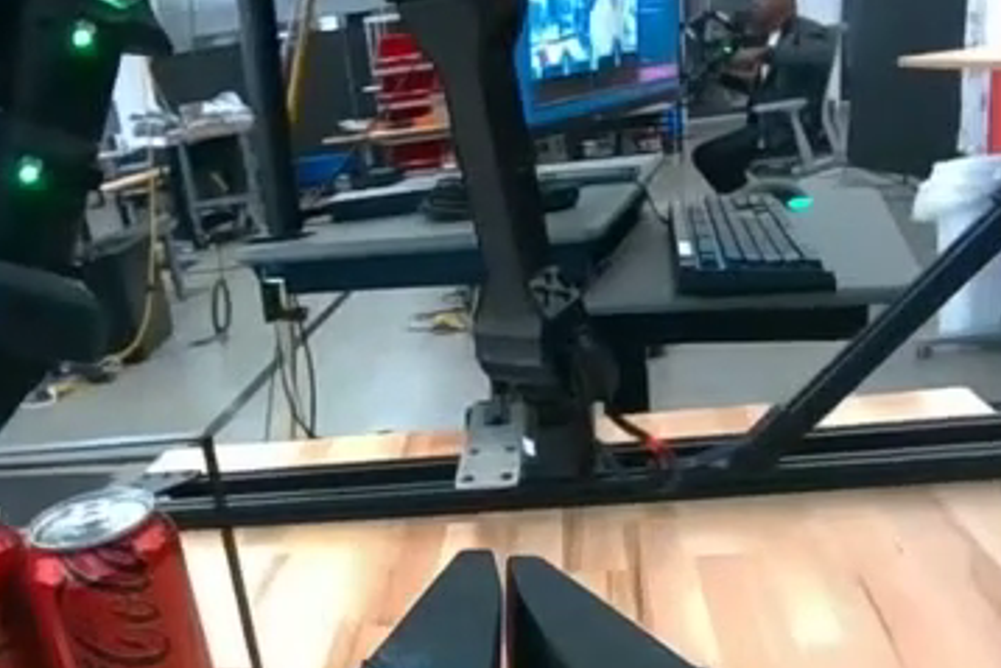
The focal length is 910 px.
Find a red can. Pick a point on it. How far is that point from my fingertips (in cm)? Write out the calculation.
Where the fingertips would meet: pixel (503, 591), depth ≈ 11.0 cm
Red can: pixel (110, 588), depth ≈ 36.8 cm
Forward = object depth - fingertip depth = 36.8 - 11.0 = 25.8 cm
Right of the fingertips ≈ -13.6 cm
Down from the fingertips ≈ 4.4 cm
Distance = √(forward² + right² + down²) = √(25.8² + (-13.6)² + 4.4²) = 29.5 cm
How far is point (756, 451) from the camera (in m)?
0.658
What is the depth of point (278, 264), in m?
1.137
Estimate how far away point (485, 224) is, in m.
0.612
